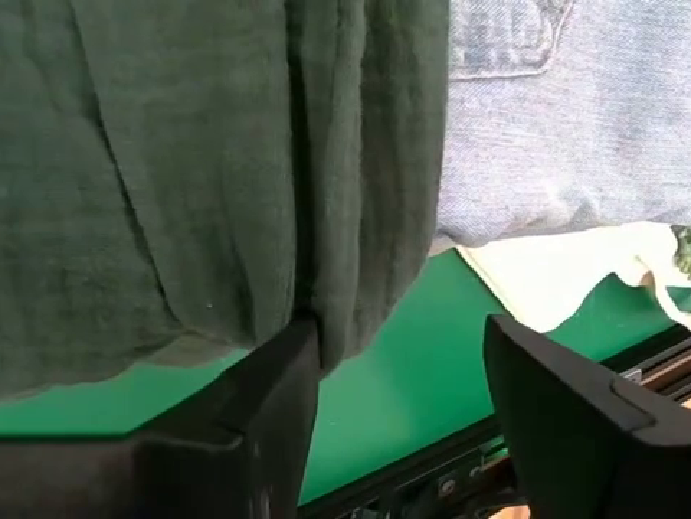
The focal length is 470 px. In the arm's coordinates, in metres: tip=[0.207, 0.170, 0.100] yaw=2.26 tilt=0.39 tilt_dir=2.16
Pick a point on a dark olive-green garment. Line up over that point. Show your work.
Dark olive-green garment: at (173, 152)
Where the gripper would land: (375, 303)
Gap right in the picture ≈ -0.045 m
Gap up in the picture ≈ 0.040 m
Picture right, in the arm's axes = (cos(yaw), sin(yaw)) = (cos(2.26), sin(2.26)) = (-0.636, 0.772)
Picture up, in the arm's axes = (-sin(yaw), cos(yaw)) = (-0.772, -0.636)
Move = gap right * picture right + gap up * picture up = -0.045 * (-0.636, 0.772) + 0.040 * (-0.772, -0.636) = (-0.002, -0.060) m
Target = tip + move = (0.207, 0.170) + (-0.002, -0.060) = (0.205, 0.110) m
Length of the move = sqrt((-0.002)^2 + (-0.060)^2) = 0.060 m
Lined up before the move (within 0.02 m)? 0.060 >= 0.02, so no
